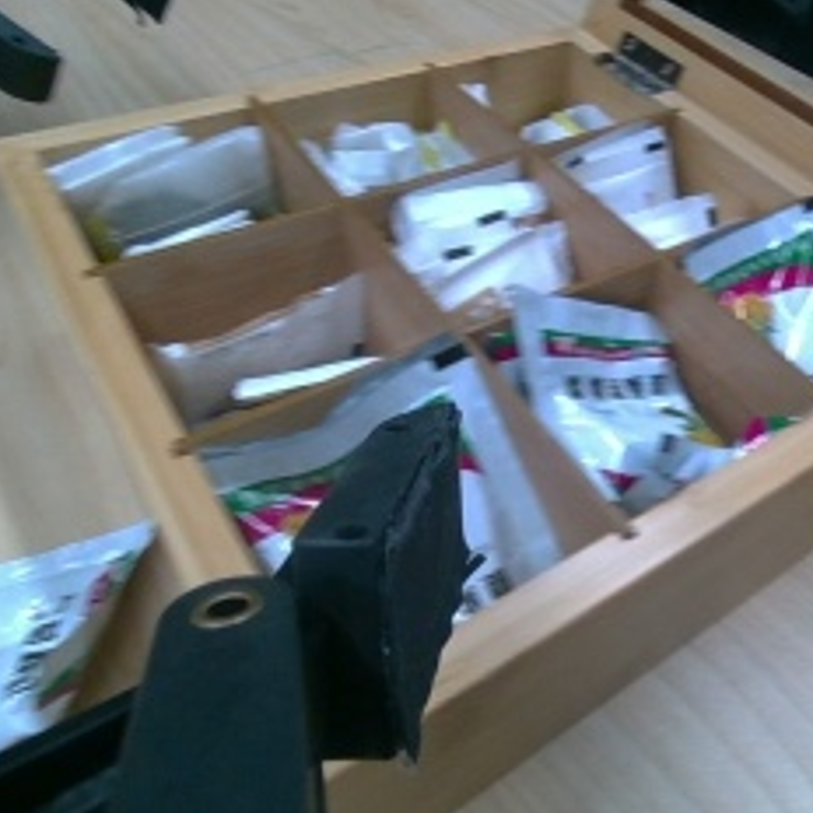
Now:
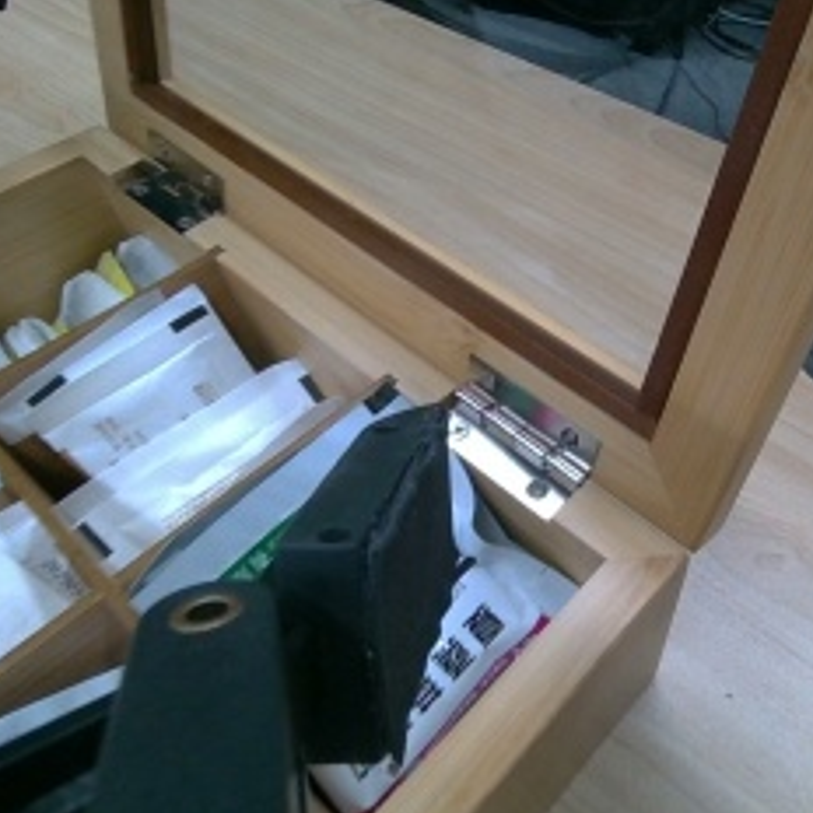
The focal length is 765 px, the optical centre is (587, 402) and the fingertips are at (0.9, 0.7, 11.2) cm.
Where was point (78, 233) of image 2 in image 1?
[542, 95]
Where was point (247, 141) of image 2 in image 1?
[711, 47]
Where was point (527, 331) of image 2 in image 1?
out of view
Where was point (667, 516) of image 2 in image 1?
out of view
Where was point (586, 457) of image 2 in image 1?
out of view
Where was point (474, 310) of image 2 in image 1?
out of view
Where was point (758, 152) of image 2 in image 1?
out of view
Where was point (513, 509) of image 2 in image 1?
out of view
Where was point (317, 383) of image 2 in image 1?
[719, 213]
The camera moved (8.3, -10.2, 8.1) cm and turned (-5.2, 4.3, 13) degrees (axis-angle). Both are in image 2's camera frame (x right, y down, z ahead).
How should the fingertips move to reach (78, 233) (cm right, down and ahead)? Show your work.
Same point in image 1: (542, 95)
Lens distortion: small
Corrected for the turn = (542, 95) rotated by (5.2, -4.3, -13) degrees = (402, 34)
Shift in x = 402 − 78 = 324 px
Pixels from centre = 402 − 587 = -185 px
Depth = (focal length × move right − pixels from centre × move ahead) / shift = (765 × 8.3 − (-185) × 8.1) / 324 = (6349.5 − (-1498.5)) / 324 = 7848 / 324 = 24.2 cm
Right of the camera ≈ -16.3 cm
Down from the camera ≈ -5.4 cm
From the fingertips = (right, down, depth) − fingertips = (-16.3, -5.4, 24.2) − (0.9, 0.7, 11.2) = (-17.2, -6.1, 13.0) cm
Between the fingers? no
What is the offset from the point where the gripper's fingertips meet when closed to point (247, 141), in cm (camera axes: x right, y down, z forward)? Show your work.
Same point in image 1: (711, 47)
Lens distortion: small
Corrected for the turn = (711, 47) rotated by (5.2, -4.3, -13) degrees = (563, -52)
Shift in x = 563 − 247 = 316 px
Pixels from centre = 563 − 587 = -24 px
Depth = (focal length × move right − pixels from centre × move ahead) / shift = (765 × 8.3 − (-24) × 8.1) / 316 = (6349.5 − (-194.4)) / 316 = 6543.9 / 316 = 20.7 cm
Right of the camera = (x − centre x) × depth / focal length = (247 − 587) × 20.7 / 765 = -9.2 cm
Down from the camera = (y − centre y) × depth / focal length = (141 − 402) × 20.7 / 765 = -7.1 cm
From the fingertips = (right, down, depth) − fingertips = (-9.2, -7.1, 20.7) − (0.9, 0.7, 11.2) = (-10.1, -7.8, 9.5) cm
Between the fingers? no
